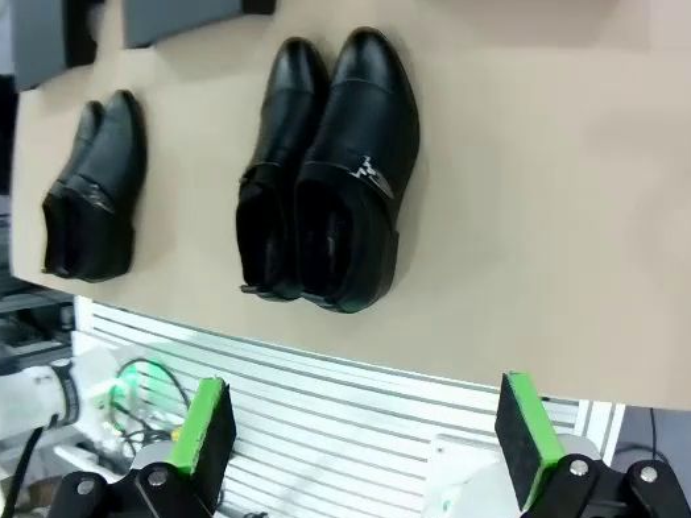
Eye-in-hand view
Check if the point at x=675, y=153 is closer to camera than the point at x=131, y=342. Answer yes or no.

yes

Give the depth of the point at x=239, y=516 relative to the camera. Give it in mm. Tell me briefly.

It's 784 millimetres away.

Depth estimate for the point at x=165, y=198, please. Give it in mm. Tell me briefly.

About 609 millimetres from the camera.

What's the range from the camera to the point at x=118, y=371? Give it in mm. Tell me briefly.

Roughly 863 millimetres from the viewpoint.

